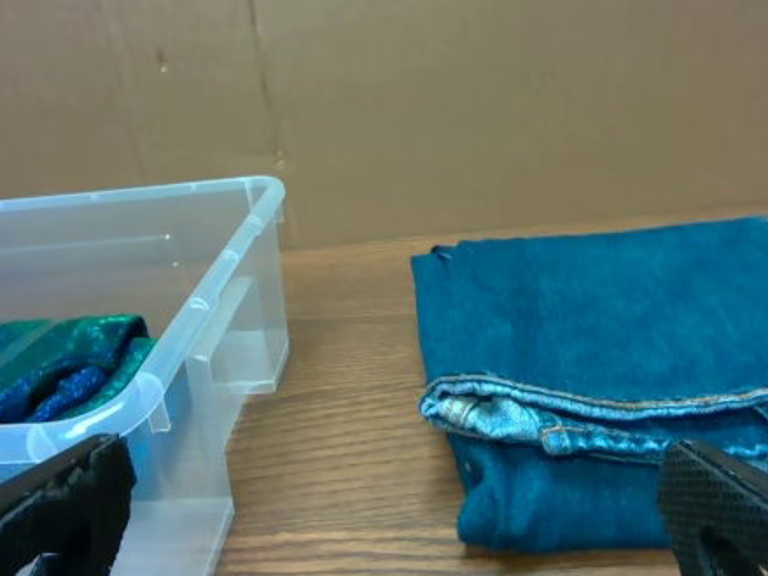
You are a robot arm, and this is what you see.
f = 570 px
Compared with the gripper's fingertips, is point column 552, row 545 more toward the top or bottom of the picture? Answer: bottom
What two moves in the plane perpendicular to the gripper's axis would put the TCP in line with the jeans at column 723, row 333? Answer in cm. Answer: 19.3 cm to the right; 10.7 cm down
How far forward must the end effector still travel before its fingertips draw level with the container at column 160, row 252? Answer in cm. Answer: 33.8 cm
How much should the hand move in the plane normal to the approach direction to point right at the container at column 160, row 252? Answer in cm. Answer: 18.8 cm to the left; 11.2 cm down
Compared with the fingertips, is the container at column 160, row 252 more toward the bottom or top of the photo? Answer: top
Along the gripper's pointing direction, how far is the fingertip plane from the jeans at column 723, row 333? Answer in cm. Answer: 21.4 cm
